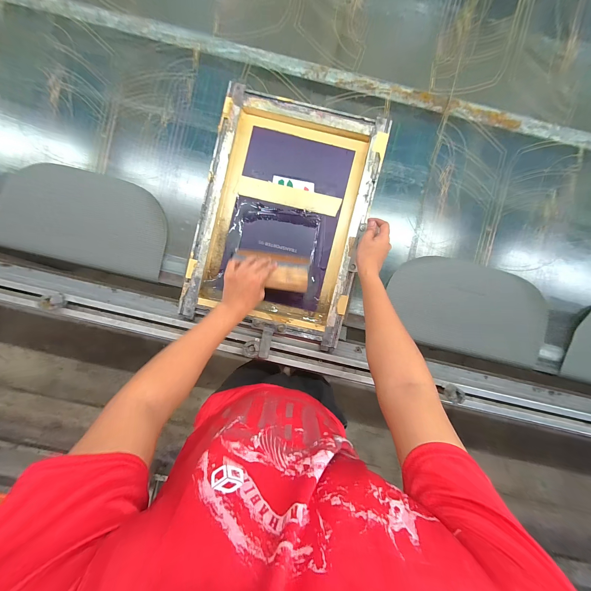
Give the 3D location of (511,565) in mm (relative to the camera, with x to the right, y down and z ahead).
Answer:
(163, 204, 190)

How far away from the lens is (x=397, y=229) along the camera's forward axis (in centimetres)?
64.3

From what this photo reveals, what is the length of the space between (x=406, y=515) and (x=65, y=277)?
2.735 feet

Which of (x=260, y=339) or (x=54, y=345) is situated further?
(x=54, y=345)

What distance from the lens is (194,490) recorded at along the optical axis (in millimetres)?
207

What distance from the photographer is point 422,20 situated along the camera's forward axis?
61.2 centimetres

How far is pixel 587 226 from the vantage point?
2.087 ft

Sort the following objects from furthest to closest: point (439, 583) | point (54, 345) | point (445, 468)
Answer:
1. point (54, 345)
2. point (445, 468)
3. point (439, 583)

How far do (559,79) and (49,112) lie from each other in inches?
47.83

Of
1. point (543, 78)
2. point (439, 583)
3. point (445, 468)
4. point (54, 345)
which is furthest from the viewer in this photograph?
point (54, 345)

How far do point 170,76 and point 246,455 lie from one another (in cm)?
80.8

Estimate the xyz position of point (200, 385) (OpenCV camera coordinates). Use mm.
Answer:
(-487, 465, 1297)

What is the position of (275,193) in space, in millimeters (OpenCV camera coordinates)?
(-51, -256, 633)

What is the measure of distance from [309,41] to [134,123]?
0.471m

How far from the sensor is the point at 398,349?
1.351 feet

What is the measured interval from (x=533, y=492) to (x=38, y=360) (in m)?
2.824

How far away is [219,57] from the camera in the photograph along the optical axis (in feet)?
1.993

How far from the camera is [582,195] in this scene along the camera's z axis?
0.619 meters

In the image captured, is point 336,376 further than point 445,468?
Yes

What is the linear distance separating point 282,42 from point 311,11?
0.095 meters

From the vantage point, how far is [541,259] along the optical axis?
2.121 ft

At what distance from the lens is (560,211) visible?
24.62 inches

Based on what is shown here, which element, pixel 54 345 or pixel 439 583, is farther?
pixel 54 345
